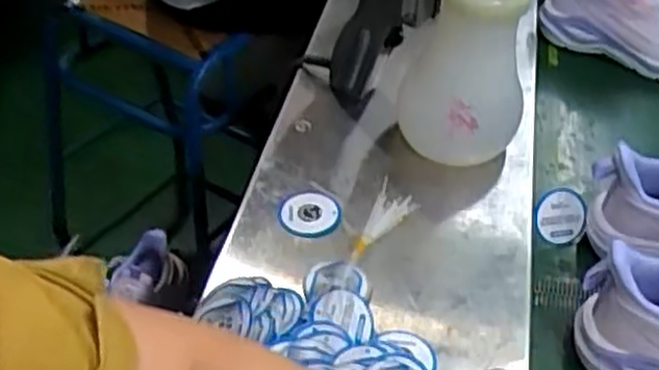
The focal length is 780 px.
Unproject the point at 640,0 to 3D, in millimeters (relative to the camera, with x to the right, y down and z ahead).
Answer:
(315, -187, 764)

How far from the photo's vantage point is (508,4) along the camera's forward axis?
55.5 cm

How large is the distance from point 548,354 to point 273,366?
11.19 inches

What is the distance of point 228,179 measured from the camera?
156.6 centimetres

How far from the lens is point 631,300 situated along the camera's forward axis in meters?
0.511

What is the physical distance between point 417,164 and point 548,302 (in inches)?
6.31

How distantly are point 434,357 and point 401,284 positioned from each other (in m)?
0.072

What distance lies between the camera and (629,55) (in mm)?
814

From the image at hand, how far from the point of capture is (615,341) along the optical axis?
529 millimetres

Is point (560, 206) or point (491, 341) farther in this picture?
point (560, 206)

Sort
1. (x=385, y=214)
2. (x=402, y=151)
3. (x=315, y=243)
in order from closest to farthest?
(x=385, y=214) < (x=315, y=243) < (x=402, y=151)

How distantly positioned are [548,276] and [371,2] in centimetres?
26.6

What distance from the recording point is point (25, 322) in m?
0.317

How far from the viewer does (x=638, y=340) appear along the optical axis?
0.520 m

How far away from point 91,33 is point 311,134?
708mm

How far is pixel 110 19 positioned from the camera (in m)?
1.190

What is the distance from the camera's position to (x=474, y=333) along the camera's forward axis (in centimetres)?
54.4

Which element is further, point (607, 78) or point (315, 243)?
point (607, 78)

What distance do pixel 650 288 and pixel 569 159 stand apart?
0.650 ft

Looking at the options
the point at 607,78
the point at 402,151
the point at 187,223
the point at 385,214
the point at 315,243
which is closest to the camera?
the point at 385,214

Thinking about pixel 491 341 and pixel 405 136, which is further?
pixel 405 136

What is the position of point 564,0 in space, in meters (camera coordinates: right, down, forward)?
(0.248, -0.195, 0.803)

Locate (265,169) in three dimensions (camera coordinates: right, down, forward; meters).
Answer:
(-0.051, -0.012, 0.652)
